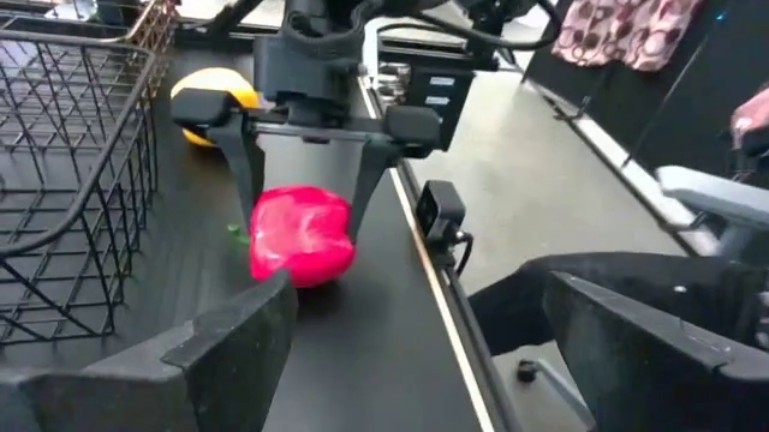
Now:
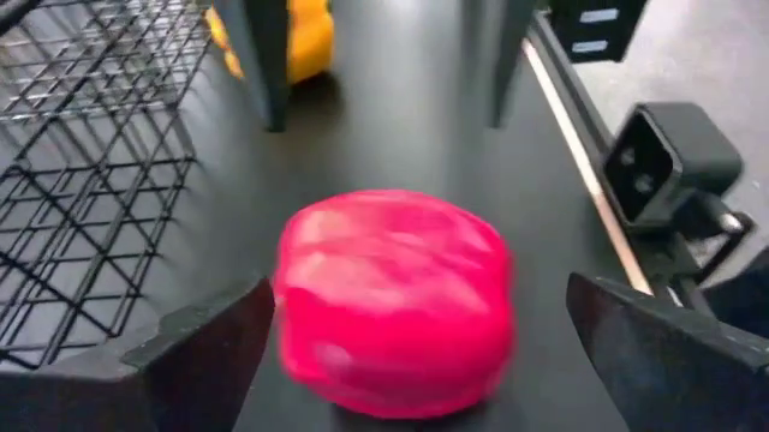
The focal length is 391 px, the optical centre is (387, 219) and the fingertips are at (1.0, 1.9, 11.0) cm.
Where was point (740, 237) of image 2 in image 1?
[471, 243]
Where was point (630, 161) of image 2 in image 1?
[424, 208]
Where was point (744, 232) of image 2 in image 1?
[468, 240]
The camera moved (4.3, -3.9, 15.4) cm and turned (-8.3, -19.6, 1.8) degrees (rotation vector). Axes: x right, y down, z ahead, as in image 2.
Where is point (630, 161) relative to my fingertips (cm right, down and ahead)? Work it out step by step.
Same point in image 1: (424, 208)
Lens distortion: small
Without the rotation = (424, 208) rotated by (8.3, 19.6, -1.8) degrees = (570, 143)
Disparity in x = 570 - 630 = -60 px
Pixels from centre = 570 - 387 = 183 px
Depth = (focal length * move right - pixels from centre * move ahead) / disparity = (391 * 4.3 - 183 * 15.4) / (-60) = (1681.3 - 2818.2) / (-60) = -1136.9 / (-60) = 18.9 cm
Right of the camera = (x - centre x) * depth / focal length = (630 - 387) * 18.9 / 391 = 11.7 cm
Down from the camera = (y - centre y) * depth / focal length = (161 - 219) * 18.9 / 391 = -2.8 cm
From the fingertips = (right, down, depth) - fingertips = (11.7, -2.8, 18.9) - (1.0, 1.9, 11.0) = (10.7, -4.7, 7.9) cm
Would the fingertips close on that exact spot? no
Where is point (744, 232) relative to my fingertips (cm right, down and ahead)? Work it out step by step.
Same point in image 1: (468, 240)
Lens distortion: small
Without the rotation = (468, 240) rotated by (8.3, 19.6, -1.8) degrees = (625, 176)
Disparity in x = 625 - 744 = -119 px
Pixels from centre = 625 - 387 = 238 px
Depth = (focal length * move right - pixels from centre * move ahead) / disparity = (391 * 4.3 - 238 * 15.4) / (-119) = (1681.3 - 3665.2) / (-119) = -1983.9 / (-119) = 16.7 cm
Right of the camera ≈ 15.5 cm
Down from the camera ≈ 0.6 cm
From the fingertips = (right, down, depth) - fingertips = (15.5, 0.6, 16.7) - (1.0, 1.9, 11.0) = (14.5, -1.3, 5.7) cm
Would the fingertips close on that exact spot? no
